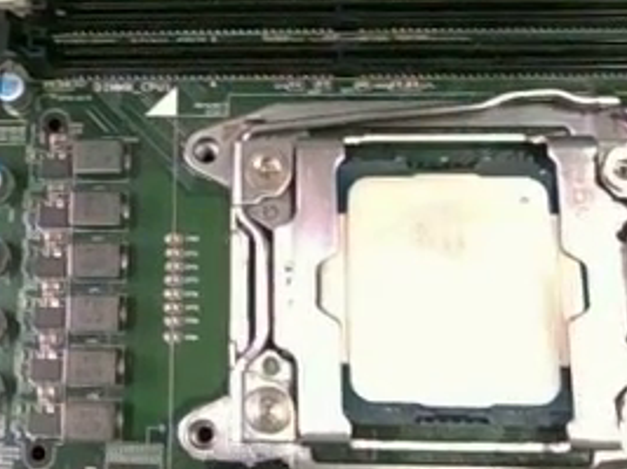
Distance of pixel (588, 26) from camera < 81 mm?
no
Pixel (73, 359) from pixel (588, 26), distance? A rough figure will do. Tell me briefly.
Between pixel (73, 359) and pixel (588, 26), the distance is 124 mm.
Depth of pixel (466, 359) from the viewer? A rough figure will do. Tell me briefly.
The z-distance from the camera to pixel (466, 359) is 179 mm.
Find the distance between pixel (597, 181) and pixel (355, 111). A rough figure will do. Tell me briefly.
The 3D distance between pixel (597, 181) and pixel (355, 111) comes to 49 mm.
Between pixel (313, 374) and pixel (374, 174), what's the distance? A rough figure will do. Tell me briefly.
The direct distance between pixel (313, 374) and pixel (374, 174) works out to 41 mm.
